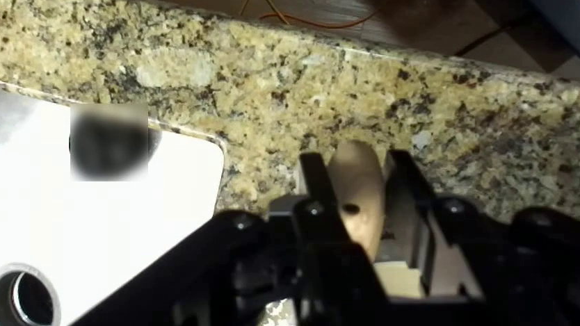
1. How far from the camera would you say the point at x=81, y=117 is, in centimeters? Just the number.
54.0
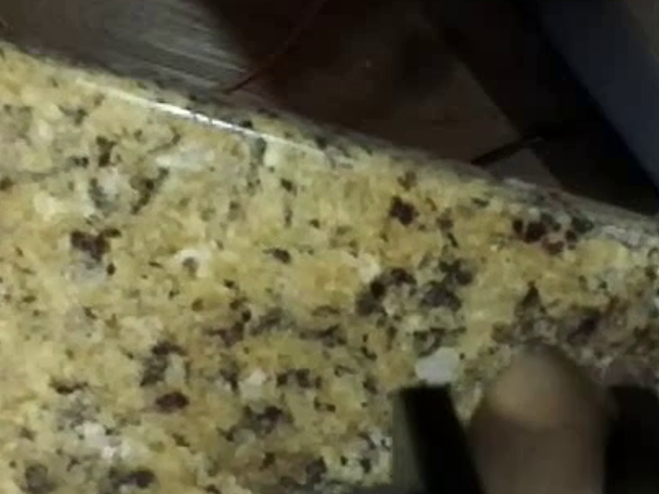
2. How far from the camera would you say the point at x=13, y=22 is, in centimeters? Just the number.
119.2
